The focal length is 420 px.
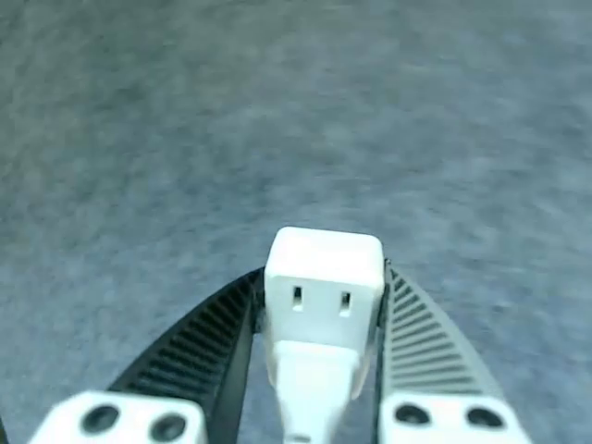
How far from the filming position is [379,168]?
201 mm

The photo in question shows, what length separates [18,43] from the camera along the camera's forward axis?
0.28m

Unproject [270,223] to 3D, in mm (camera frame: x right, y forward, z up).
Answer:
(-13, 225, -1)

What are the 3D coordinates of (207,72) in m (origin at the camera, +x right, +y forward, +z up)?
(-0.047, 0.229, 0.082)

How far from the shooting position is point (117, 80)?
25.2 cm

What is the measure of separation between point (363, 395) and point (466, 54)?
0.558ft

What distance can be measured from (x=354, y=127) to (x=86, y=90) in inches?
6.84

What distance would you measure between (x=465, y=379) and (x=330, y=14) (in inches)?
6.97

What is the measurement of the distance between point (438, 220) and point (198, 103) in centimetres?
14.2

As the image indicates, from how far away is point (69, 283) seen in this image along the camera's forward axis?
11.52 inches

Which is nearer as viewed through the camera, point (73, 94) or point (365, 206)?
point (365, 206)

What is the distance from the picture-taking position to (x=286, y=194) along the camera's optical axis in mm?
220

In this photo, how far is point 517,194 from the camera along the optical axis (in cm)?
18.0

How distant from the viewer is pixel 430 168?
0.19 meters

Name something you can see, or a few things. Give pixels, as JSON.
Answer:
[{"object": "white outlet socket", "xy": [324, 264]}]

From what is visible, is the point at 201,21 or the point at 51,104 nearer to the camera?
the point at 201,21

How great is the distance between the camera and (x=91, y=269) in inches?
11.13

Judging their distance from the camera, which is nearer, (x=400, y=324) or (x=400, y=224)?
(x=400, y=324)
